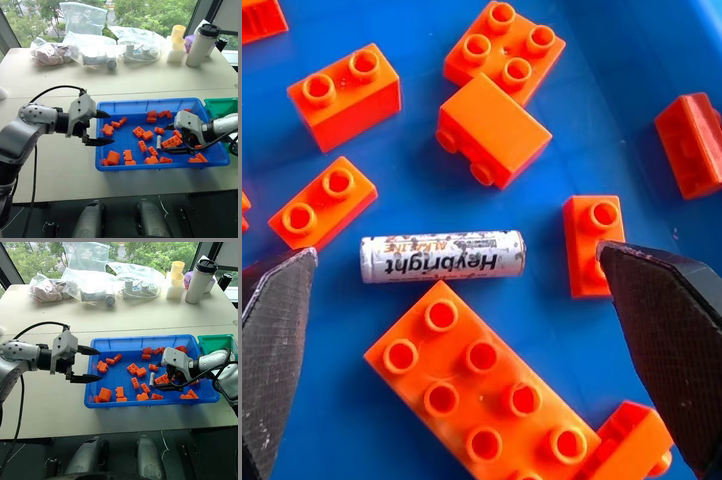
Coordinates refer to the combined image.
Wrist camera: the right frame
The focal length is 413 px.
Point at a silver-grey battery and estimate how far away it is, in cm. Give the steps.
Location: (441, 256)
Edges: (359, 260), (526, 252)
Apparent span = sqrt((526 - 359)^2 + (260 - 252)^2) = 167 px
True span: about 4.9 cm
Depth = focal length * true span / apparent span = 413 * 4.9 / 167 = 12.1 cm
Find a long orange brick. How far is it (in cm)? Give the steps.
Location: (480, 385)
Edges: (444, 444), (524, 363)
Apparent span = sqrt((524 - 444)^2 + (444 - 363)^2) = 114 px
True span: about 3.1 cm
Depth = focal length * true span / apparent span = 413 * 3.1 / 114 = 11.2 cm
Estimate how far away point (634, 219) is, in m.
0.140
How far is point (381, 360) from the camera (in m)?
0.113
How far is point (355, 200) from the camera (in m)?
0.130
